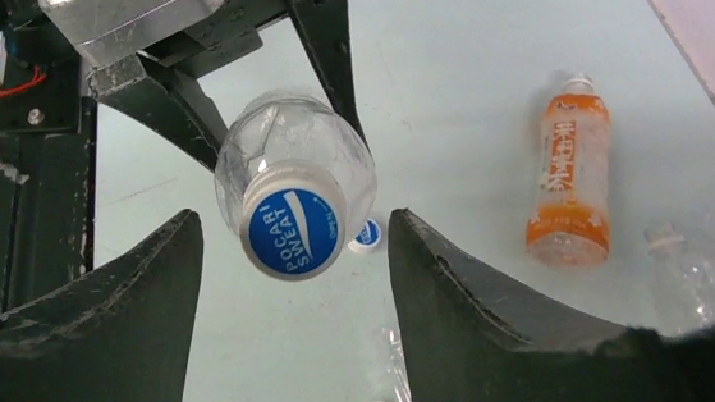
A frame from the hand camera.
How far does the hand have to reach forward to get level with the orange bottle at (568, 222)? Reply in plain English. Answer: To be level with the orange bottle, the gripper must still advance 17.0 cm.
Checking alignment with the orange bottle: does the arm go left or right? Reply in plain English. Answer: Measured against the claw, the orange bottle lies right.
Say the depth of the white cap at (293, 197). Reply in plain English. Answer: Seen from the camera, the white cap at (293, 197) lies at a depth of 14.6 cm.
